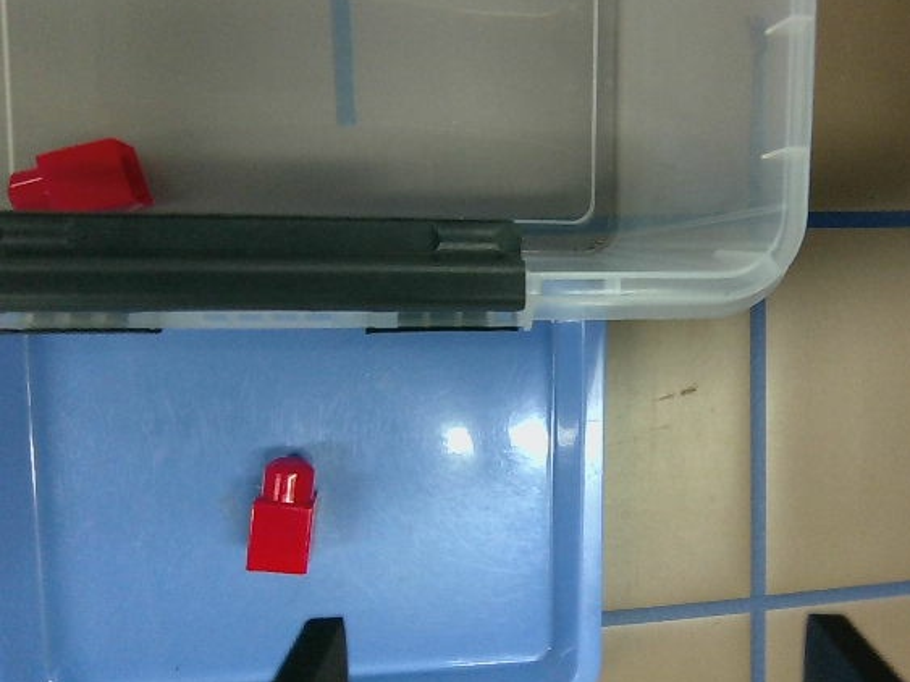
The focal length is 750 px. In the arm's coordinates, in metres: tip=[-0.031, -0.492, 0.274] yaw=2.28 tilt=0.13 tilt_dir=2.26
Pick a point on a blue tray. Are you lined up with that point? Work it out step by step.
Blue tray: pixel (450, 443)
Where the gripper would land: (479, 406)
Error right in the picture ≈ -0.017 m
Error up in the picture ≈ -0.021 m
Picture right, in the arm's axes = (cos(yaw), sin(yaw)) = (cos(2.28), sin(2.28)) = (-0.651, 0.759)
Picture up, in the arm's axes = (-sin(yaw), cos(yaw)) = (-0.759, -0.651)
Move = error right × picture right + error up × picture up = -0.017 × (-0.651, 0.759) + (-0.021) × (-0.759, -0.651) = (0.027, 0.001) m
New position = tip + move = (-0.031, -0.492) + (0.027, 0.001) = (-0.004, -0.491) m
Length of the move = √(0.027² + 0.001²) = 0.027 m
Lined up (within 0.02 m)? 0.027 ≥ 0.02, so no
